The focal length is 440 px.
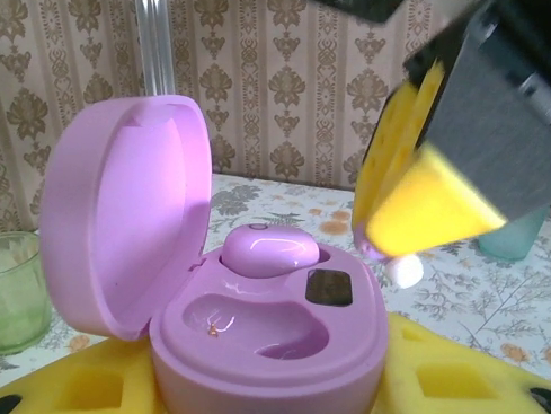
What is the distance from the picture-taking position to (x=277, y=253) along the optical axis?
0.296ft

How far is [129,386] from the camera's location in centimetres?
6.5

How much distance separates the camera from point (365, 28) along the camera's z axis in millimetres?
675

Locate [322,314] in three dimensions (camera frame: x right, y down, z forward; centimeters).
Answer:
(0.8, 1.8, 7.3)

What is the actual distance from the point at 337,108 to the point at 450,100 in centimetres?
63.5

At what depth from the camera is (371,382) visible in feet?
0.217

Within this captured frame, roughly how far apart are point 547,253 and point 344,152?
34.5 centimetres

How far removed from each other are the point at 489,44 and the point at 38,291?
409mm

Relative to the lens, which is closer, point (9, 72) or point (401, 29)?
point (9, 72)

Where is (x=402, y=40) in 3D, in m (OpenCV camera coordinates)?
(0.196, -0.256, 0.663)

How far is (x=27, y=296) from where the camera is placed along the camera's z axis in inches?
15.32

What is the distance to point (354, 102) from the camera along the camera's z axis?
73.0 cm

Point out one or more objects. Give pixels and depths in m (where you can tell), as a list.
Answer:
- lid (126,204)
- seated bud (270,247): 0.091 m

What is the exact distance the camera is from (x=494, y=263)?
1.750ft

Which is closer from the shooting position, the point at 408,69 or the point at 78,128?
the point at 78,128

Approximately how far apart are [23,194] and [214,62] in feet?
1.292

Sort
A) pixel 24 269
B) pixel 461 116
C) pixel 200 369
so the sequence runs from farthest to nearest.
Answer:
1. pixel 24 269
2. pixel 461 116
3. pixel 200 369

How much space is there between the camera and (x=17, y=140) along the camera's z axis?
59.2 cm
